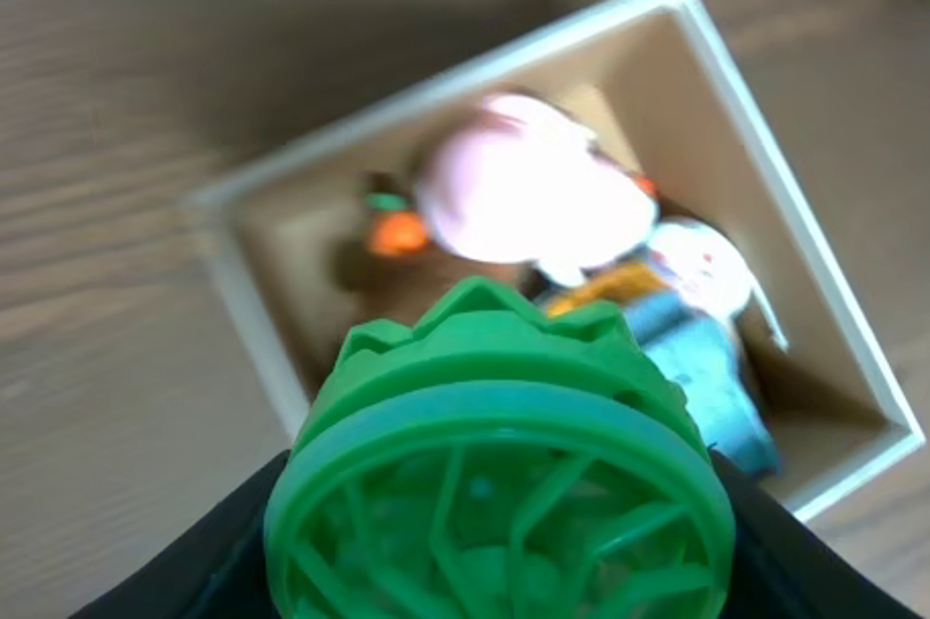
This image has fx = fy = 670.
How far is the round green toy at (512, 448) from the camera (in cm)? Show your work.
True span: about 4.5 cm
Endpoints: (295, 448), (704, 448)
Span in the image = 704 - 295 = 409 px
Depth = focal length * true span / span in the image = 670 * 4.5 / 409 = 7.4 cm
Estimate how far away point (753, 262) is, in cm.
27.2
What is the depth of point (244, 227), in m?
0.254
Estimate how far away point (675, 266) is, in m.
0.276
